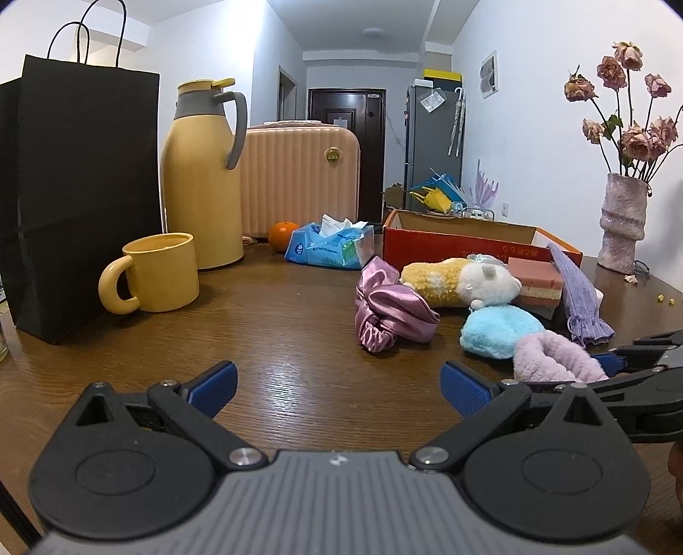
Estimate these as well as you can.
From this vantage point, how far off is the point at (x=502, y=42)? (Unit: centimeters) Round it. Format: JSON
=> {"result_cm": 151}
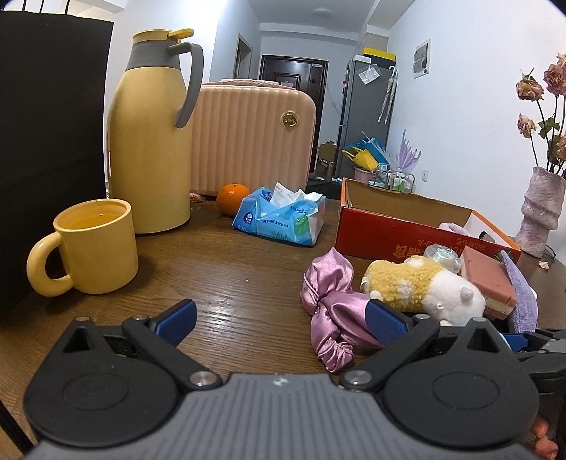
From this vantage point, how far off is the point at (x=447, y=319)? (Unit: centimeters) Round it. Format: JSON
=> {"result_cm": 20}
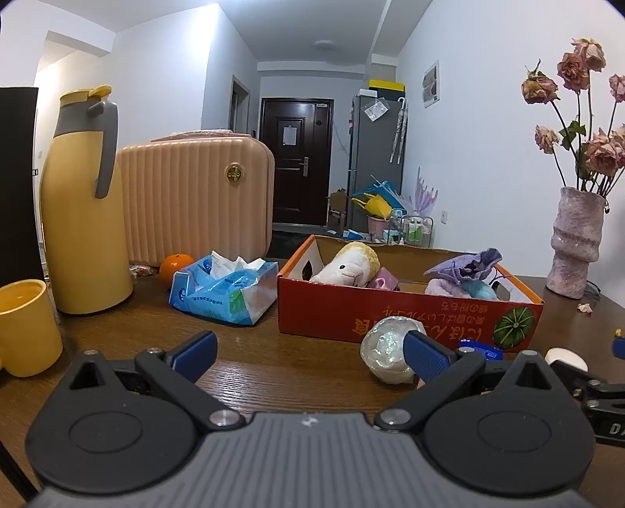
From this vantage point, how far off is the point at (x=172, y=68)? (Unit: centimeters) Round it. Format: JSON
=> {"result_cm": 217}
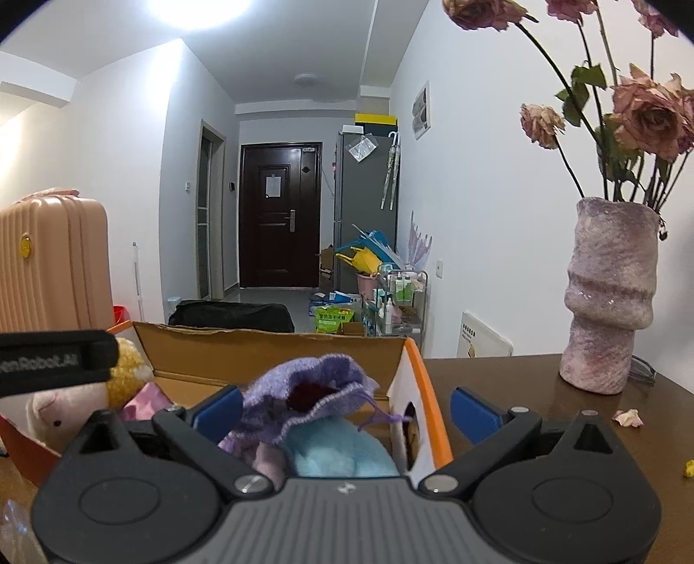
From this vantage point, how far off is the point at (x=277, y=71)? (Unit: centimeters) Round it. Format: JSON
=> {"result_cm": 278}
